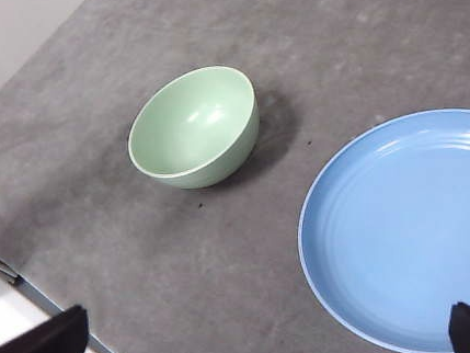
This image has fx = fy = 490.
**After going 11 centimeters forward, am I still short of the blue plate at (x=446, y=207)? (yes/no)**
yes

**how far from the green bowl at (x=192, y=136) are the gripper tips right now
Give it in cm.**
The Euclidean distance from the gripper fingertips to the green bowl is 43.2 centimeters.

**The gripper needs to line up with the blue plate; what side-to-side move does that take (cm)?**
To be in line with the blue plate, the fingertips should slide 13.6 centimeters to the right.

